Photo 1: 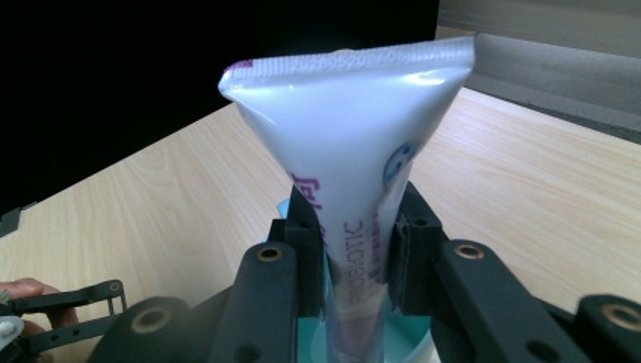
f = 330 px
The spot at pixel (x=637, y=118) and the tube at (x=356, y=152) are sixty-four inches apart.
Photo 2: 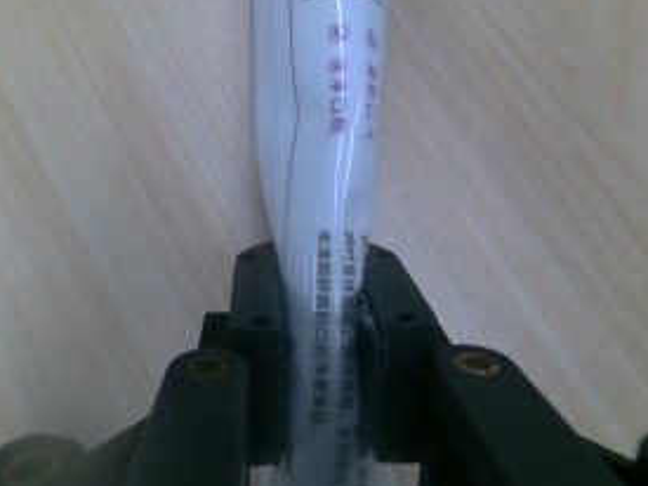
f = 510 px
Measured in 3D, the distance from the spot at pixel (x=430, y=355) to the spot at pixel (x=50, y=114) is four inches.
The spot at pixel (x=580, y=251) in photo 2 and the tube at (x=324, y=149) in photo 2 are three inches apart.
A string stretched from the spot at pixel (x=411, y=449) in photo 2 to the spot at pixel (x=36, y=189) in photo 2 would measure four inches.
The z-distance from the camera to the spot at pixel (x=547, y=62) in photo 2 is five inches.
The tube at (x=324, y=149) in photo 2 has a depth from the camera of three inches.
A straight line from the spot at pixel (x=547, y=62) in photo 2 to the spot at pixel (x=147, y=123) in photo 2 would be four inches long.
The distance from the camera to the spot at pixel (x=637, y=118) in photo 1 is forty-seven inches.
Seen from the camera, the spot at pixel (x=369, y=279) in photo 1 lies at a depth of three inches.
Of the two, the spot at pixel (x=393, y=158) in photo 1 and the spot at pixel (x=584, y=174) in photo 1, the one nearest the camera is the spot at pixel (x=393, y=158) in photo 1.
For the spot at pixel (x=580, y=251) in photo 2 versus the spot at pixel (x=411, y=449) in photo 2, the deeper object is the spot at pixel (x=580, y=251) in photo 2.
